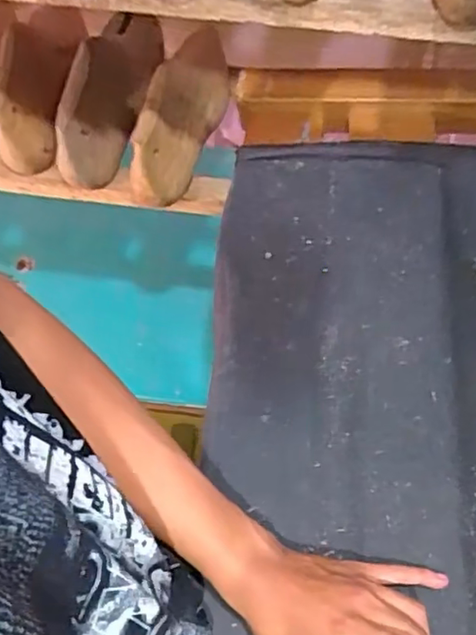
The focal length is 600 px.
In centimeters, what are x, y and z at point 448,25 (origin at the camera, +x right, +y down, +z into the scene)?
(15.9, -20.8, 48.0)

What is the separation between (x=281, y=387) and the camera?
524 millimetres

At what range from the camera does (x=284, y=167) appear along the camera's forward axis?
652mm

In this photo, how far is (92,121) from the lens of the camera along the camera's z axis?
69.0 centimetres

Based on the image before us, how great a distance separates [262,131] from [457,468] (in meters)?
0.451

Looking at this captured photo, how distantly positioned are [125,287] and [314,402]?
48.8 centimetres

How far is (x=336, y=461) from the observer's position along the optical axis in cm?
48.7

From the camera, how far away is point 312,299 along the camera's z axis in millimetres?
574

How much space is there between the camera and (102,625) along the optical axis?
272 mm

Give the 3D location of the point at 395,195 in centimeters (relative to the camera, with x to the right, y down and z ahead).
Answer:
(16.0, -11.6, 62.0)

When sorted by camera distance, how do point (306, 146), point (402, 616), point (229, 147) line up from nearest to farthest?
point (402, 616)
point (306, 146)
point (229, 147)

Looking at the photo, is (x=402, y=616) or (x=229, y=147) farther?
(x=229, y=147)

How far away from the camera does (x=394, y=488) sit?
463mm

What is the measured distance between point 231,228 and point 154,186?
0.309 feet

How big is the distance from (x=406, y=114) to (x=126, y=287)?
45.8cm

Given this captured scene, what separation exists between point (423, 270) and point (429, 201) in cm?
8.0

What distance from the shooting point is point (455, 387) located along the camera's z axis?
515mm

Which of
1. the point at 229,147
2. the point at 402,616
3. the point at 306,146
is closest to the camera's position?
the point at 402,616

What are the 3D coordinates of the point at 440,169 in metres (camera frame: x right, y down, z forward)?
(0.208, -0.144, 0.631)

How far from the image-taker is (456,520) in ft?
1.475

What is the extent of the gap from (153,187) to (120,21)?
0.226m
